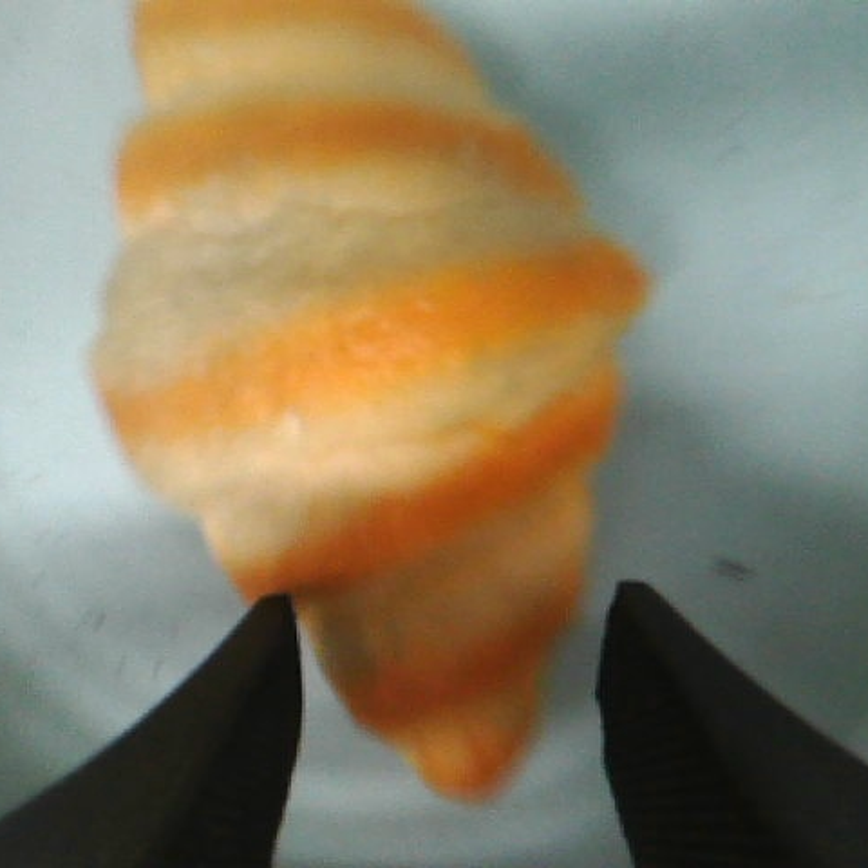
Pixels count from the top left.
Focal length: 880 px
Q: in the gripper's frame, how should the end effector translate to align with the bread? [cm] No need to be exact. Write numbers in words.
Left: one centimetre, then up: three centimetres
